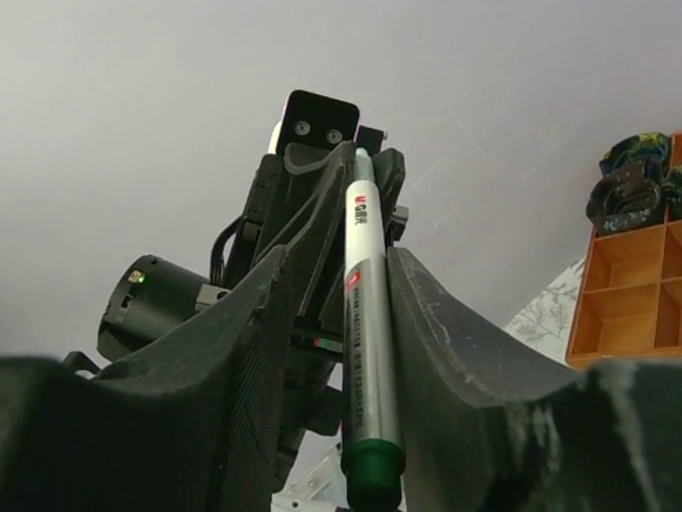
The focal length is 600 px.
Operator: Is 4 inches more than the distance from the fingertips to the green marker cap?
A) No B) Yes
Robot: B
